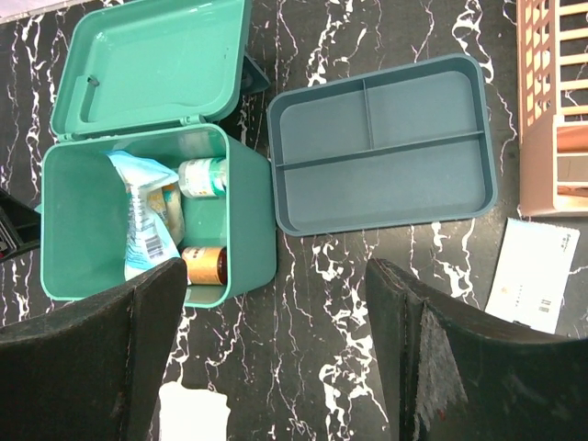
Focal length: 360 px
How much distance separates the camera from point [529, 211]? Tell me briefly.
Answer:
31.7 cm or so.
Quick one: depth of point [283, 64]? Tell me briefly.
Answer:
Around 42.3 cm.
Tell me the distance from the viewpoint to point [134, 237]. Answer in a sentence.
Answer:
The camera is 38.6 cm from point [134, 237].
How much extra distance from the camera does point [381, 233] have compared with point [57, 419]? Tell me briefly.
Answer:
Close to 31.5 cm.
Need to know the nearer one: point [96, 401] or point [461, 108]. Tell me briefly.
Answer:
Point [96, 401], I think.
